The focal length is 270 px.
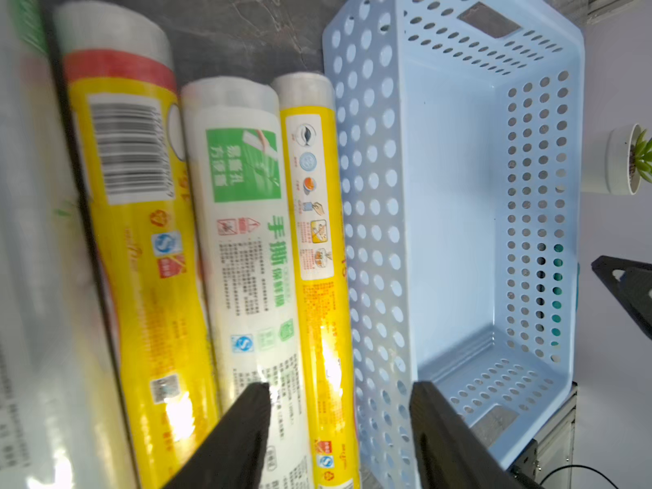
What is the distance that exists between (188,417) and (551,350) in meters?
0.351

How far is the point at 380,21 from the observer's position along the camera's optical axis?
146 millimetres

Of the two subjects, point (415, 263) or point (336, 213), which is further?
point (415, 263)

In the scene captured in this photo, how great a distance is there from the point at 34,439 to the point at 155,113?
124 mm

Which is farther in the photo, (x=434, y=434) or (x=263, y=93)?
(x=263, y=93)

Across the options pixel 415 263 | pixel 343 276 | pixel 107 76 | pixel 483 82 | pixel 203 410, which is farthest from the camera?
pixel 483 82

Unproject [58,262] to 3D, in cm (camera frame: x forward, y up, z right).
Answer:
(11.1, -0.6, -10.5)

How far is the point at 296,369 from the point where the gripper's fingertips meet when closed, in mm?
64

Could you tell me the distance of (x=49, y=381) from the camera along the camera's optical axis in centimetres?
10.7

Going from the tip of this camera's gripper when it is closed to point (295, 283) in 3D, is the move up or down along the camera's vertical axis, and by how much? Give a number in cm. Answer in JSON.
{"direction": "up", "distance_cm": 2.7}

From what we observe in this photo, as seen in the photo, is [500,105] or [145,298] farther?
[500,105]

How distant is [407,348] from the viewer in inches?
6.09

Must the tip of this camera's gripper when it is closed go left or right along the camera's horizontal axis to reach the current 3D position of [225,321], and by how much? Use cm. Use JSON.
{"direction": "left", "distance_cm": 5.2}

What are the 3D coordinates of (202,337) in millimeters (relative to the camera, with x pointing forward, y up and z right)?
(140, -44, -62)

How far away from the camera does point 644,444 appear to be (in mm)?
492

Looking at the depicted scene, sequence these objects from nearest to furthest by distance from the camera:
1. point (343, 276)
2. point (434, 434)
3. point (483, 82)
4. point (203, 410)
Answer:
point (434, 434) → point (203, 410) → point (343, 276) → point (483, 82)

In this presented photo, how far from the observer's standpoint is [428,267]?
0.276 m

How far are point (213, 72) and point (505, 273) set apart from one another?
35.5cm

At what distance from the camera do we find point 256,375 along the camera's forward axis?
0.463ft

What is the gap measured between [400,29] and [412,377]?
175 mm

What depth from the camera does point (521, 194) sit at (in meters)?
0.305

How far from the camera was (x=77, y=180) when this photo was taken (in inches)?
5.12

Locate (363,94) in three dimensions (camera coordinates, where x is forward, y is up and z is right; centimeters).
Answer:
(16.3, 8.4, 2.3)

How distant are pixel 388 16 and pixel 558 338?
13.05 inches

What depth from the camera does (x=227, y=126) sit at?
0.125 m

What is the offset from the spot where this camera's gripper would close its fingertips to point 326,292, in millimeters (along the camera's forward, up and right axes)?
(71, 22, -2)
